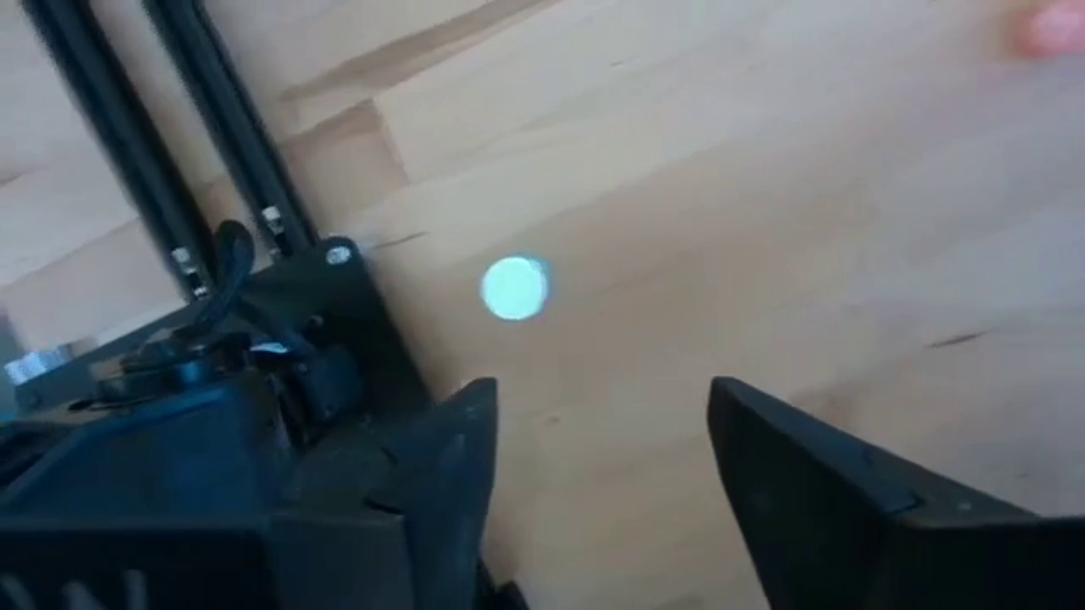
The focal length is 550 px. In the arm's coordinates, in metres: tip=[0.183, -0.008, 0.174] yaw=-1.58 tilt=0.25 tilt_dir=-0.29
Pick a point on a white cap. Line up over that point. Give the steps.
White cap: at (514, 290)
Where the gripper would land: (543, 308)
Error right in the picture ≈ -0.016 m
Error up in the picture ≈ 0.014 m
Picture right, in the arm's axes = (cos(yaw), sin(yaw)) = (cos(-1.58), sin(-1.58)) = (-0.009, -1.000)
Picture up, in the arm's axes = (-sin(yaw), cos(yaw)) = (1.000, -0.009)
Move = error right · picture right + error up · picture up = -0.016 · (-0.009, -1.000) + 0.014 · (1.000, -0.009) = (0.014, 0.016) m
Target = tip + move = (0.183, -0.008) + (0.014, 0.016) = (0.197, 0.008) m
Distance to move = √(0.014² + 0.016²) = 0.021 m
Lined up already (within 0.02 m)? 0.021 ≥ 0.02, so no
